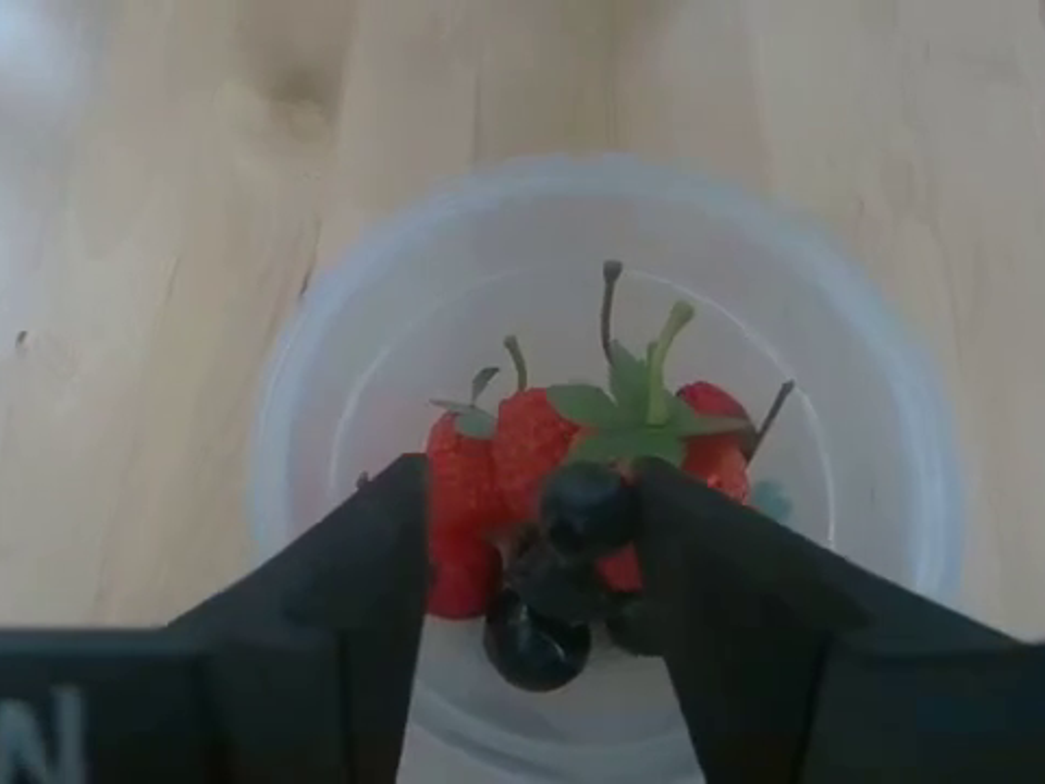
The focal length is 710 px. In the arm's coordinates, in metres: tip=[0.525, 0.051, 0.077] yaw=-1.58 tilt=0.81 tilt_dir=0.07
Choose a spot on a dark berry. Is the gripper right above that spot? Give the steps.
Dark berry: at (588, 506)
Spot straight below the gripper: (529, 512)
Error right in the picture ≈ 0.008 m
Error up in the picture ≈ -0.001 m
Picture right, in the arm's axes = (cos(yaw), sin(yaw)) = (cos(-1.58), sin(-1.58)) = (-0.009, -1.000)
Picture up, in the arm's axes = (-sin(yaw), cos(yaw)) = (1.000, -0.009)
Move = error right × picture right + error up × picture up = 0.008 × (-0.009, -1.000) + (-0.001) × (1.000, -0.009) = (-0.001, -0.008) m
Goal = tip + move = (0.525, 0.051) + (-0.001, -0.008) = (0.524, 0.043) m
Distance to move = √((-0.001)² + (-0.008)²) = 0.008 m
Lined up (within 0.02 m)? 0.008 < 0.02, so yes
